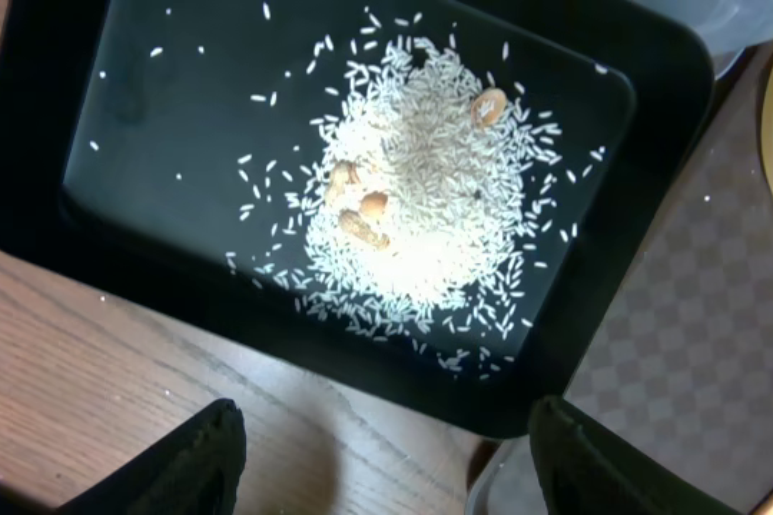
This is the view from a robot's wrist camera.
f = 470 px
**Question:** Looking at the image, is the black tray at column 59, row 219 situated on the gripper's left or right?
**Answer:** left

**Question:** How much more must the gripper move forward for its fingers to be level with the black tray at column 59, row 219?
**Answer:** approximately 0.144 m

